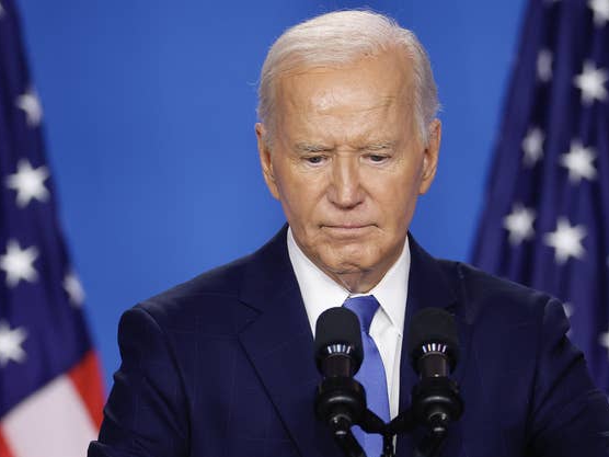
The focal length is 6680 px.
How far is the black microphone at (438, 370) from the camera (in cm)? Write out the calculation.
Edge pixels: (435, 308), (436, 433)
True size parallel to the image plane: about 16.5 cm
Apparent size = sqrt((436 - 435)^2 + (433 - 308)^2) = 125 px
Depth = focal length * true size / apparent size = 6680 * 16.5 / 125 = 881.8 cm
